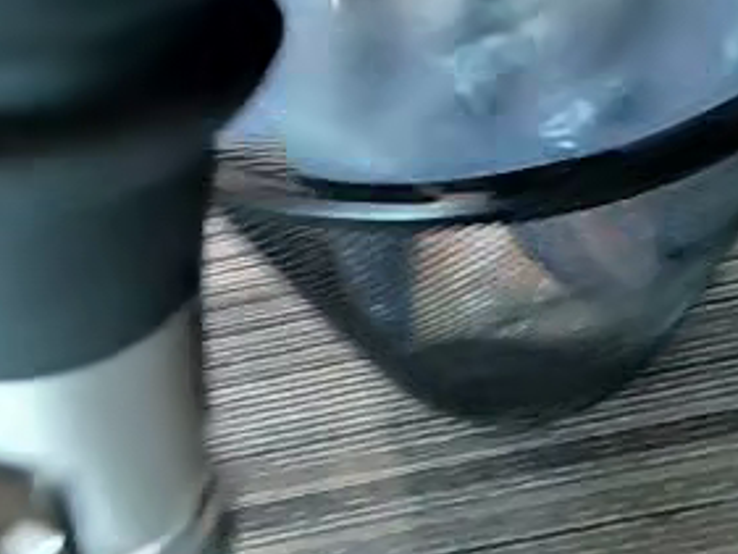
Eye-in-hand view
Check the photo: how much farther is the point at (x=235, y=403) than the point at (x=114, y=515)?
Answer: 18.2 cm
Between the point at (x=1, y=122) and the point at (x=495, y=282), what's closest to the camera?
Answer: the point at (x=1, y=122)
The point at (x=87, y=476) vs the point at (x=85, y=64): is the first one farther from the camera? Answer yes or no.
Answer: yes
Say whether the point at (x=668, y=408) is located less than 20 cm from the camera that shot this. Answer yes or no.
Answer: no
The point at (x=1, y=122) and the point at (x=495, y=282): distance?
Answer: 15.6 cm
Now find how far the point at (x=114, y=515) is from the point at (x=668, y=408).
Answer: 23.8 cm
